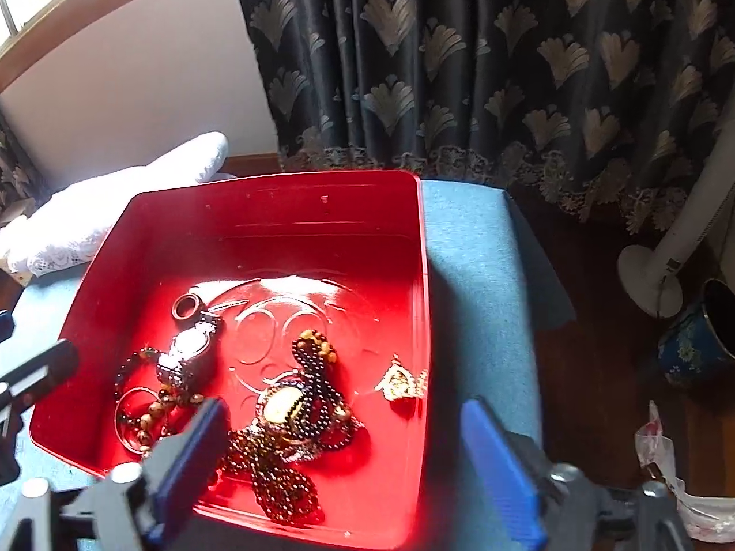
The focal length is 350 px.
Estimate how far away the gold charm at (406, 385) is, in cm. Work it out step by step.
Actual span: about 2.9 cm
Edges: (384, 373), (423, 395)
Span in pixels = sqrt((423 - 384)^2 + (395 - 373)^2) = 45 px
Distance = focal length * actual span / span in pixels = 350 * 2.9 / 45 = 22.6 cm
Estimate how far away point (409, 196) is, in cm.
24.1
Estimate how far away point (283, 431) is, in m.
0.203
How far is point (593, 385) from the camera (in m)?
0.689
